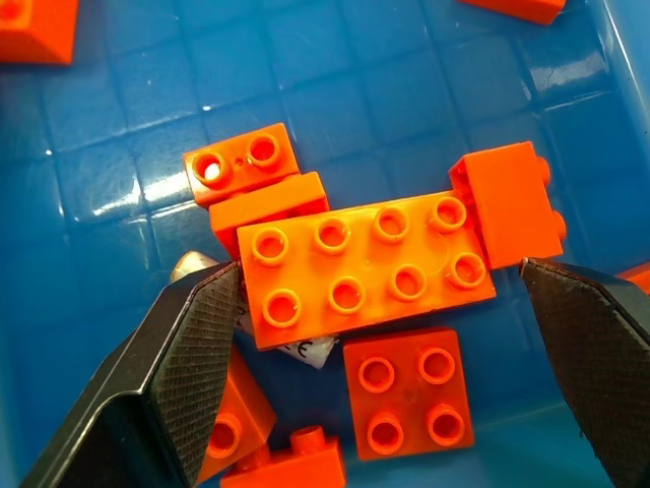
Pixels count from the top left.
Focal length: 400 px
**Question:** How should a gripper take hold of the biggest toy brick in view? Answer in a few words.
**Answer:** Grip it firmly by opposite sides.

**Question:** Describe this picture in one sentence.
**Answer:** Dark gripper jaws are positioned on either side of a pile of orange toy bricks in a blue container.

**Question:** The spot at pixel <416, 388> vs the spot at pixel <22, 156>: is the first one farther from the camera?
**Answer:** No

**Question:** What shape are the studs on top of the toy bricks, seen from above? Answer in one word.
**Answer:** Round

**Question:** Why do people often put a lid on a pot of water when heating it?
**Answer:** A lid keeps heat and steam in, so the water boils sooner.

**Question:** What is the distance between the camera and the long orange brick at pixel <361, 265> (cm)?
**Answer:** 9.9 centimetres

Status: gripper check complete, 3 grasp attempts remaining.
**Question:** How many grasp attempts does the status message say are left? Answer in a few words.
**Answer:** 3 grasp attempts

